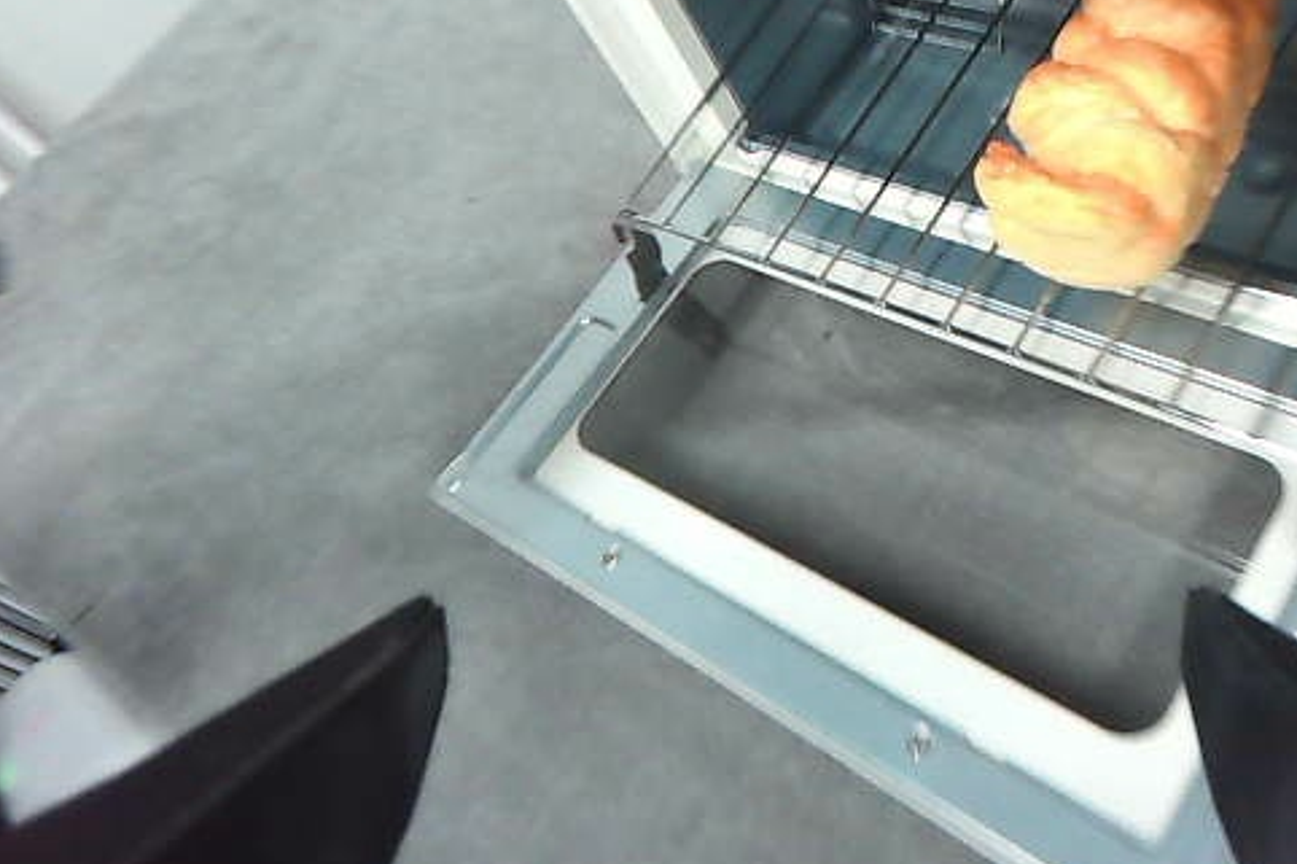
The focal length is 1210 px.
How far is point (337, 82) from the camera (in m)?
0.675
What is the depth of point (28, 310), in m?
0.654
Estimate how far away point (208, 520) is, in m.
0.515
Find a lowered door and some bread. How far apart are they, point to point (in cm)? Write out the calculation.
Lowered door: pixel (738, 585), depth ≈ 36.7 cm
Bread: pixel (1139, 103), depth ≈ 30.7 cm
Difference in the image plane ≈ 17.0 cm
Depth difference = 36.7 - 30.7 = 6.0 cm
Distance = √(difference in the image plane² + depth difference²) = √(17.0² + 6.0²) = 18.0 cm
